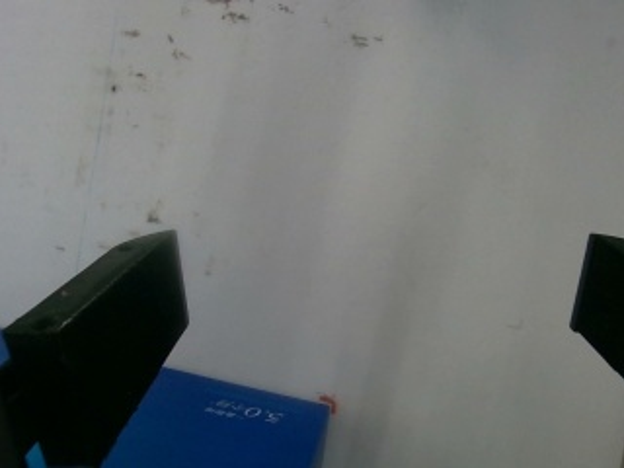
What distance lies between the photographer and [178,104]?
0.763 ft

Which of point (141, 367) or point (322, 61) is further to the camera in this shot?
point (322, 61)

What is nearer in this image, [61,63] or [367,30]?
[367,30]

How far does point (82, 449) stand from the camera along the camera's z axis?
67 mm

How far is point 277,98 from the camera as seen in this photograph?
0.735 feet

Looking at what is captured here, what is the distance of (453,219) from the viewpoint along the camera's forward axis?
0.210 metres

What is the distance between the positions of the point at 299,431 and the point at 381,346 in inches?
2.30

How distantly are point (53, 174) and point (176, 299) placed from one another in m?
0.195

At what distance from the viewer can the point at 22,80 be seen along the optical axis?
24.8cm

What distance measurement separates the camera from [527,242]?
0.204 meters

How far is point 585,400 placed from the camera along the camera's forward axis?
0.200 m

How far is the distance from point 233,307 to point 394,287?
0.085m

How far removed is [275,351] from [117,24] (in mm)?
199

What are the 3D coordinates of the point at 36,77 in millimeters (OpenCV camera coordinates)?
(-155, -89, 246)

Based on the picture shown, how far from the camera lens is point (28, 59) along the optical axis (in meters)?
0.247

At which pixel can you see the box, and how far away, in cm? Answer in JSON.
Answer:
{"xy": [233, 429], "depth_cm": 17.7}

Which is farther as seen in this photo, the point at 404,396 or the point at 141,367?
the point at 404,396

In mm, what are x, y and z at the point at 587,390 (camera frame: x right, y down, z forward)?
(136, 77, 199)
